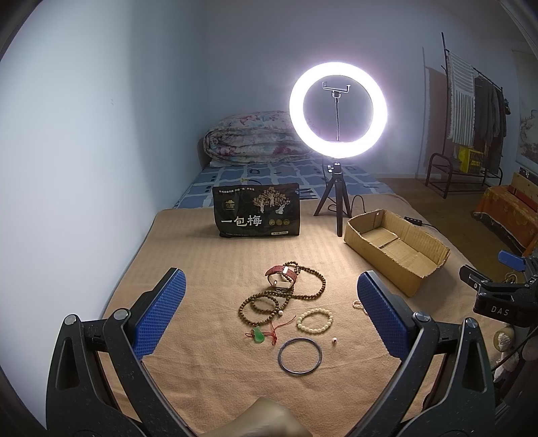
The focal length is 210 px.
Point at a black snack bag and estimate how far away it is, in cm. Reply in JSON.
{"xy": [245, 210], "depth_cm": 55.5}
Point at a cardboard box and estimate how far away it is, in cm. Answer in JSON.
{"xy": [402, 251], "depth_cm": 46.3}
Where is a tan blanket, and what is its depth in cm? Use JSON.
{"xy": [212, 372], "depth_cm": 24.4}
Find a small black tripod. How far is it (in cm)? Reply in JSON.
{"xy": [337, 179], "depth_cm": 55.6}
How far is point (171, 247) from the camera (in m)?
0.534
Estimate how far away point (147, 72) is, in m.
0.520
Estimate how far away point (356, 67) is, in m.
0.386
